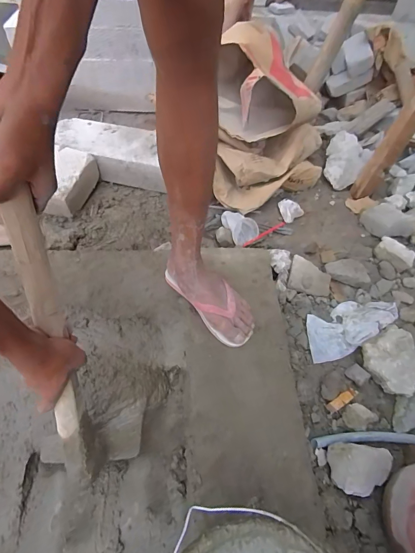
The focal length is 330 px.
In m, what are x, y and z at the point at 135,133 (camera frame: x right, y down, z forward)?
(-0.239, -0.477, 1.089)

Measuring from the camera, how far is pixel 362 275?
2.672ft

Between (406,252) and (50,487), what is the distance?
3.089 ft

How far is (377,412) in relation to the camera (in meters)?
0.645

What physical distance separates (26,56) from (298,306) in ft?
2.222

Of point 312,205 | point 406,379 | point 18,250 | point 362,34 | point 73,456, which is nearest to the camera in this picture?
point 18,250

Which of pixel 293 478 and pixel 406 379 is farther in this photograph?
pixel 406 379

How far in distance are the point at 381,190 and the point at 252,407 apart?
861mm

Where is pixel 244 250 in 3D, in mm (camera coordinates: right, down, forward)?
(94, -67, 825)

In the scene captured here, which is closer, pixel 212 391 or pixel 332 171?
pixel 212 391

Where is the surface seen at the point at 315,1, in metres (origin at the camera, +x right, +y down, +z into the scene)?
(0.524, -1.334, 1.584)

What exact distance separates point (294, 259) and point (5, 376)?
686mm

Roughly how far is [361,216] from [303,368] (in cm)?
52.8

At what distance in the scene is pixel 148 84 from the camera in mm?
1227

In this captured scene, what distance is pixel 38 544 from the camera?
536mm

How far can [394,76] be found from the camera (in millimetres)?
1292

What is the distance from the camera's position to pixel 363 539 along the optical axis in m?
0.516

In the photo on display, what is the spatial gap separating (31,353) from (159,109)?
36.3cm

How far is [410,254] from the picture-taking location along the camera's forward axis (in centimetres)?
84.1

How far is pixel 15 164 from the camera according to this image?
31.4 cm

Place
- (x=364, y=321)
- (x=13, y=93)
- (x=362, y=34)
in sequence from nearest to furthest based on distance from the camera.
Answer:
(x=13, y=93) < (x=364, y=321) < (x=362, y=34)

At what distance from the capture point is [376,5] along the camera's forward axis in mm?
1529

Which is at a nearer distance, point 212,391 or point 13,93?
point 13,93
